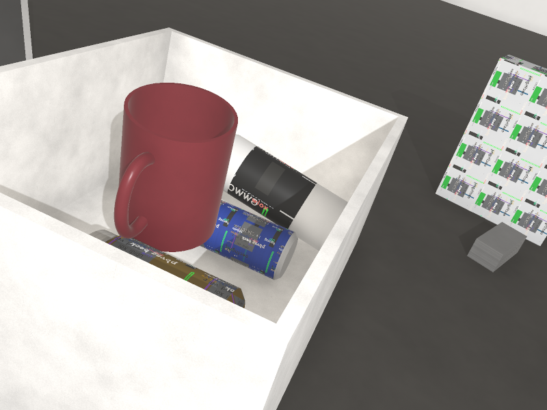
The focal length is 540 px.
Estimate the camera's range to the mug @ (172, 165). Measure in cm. The distance between the lens and the mug @ (172, 165) is 39.8cm.
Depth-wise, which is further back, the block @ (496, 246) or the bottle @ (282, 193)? Comparing the bottle @ (282, 193) and the block @ (496, 246), the more distant object is the block.
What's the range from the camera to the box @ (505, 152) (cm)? The box @ (505, 152) appears at a camera distance of 78.0cm.
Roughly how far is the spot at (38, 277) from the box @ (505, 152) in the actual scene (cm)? The distance separating the spot at (38, 277) and the box @ (505, 152) is roughly 68.2cm.
